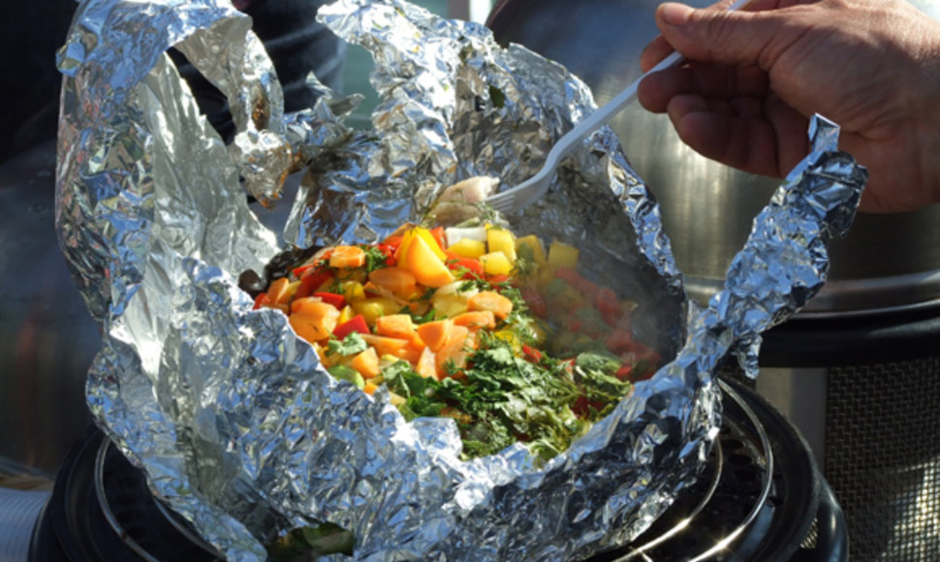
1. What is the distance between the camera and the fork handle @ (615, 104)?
77 cm
